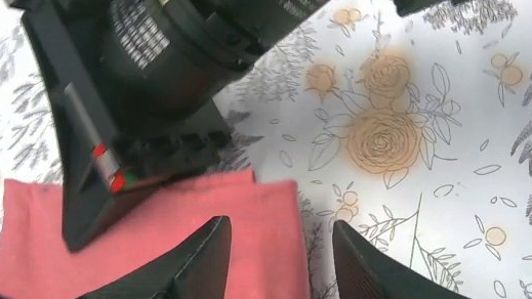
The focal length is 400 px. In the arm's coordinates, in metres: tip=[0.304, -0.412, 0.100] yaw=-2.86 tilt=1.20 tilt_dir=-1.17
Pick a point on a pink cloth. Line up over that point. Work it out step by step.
Pink cloth: at (47, 272)
Where the gripper would land: (320, 253)
Error right in the picture ≈ -0.169 m
Error up in the picture ≈ -0.011 m
Picture right, in the arm's axes = (cos(yaw), sin(yaw)) = (cos(-2.86), sin(-2.86)) = (-0.961, -0.278)
Picture up, in the arm's axes = (-sin(yaw), cos(yaw)) = (0.278, -0.961)
Move = error right · picture right + error up · picture up = -0.169 · (-0.961, -0.278) + (-0.011) · (0.278, -0.961) = (0.159, 0.058) m
Target = tip + move = (0.304, -0.412) + (0.159, 0.058) = (0.463, -0.354) m
Length of the move = √(0.159² + 0.058²) = 0.169 m
Lined up to begin with (within 0.02 m)? 0.169 ≥ 0.02, so no
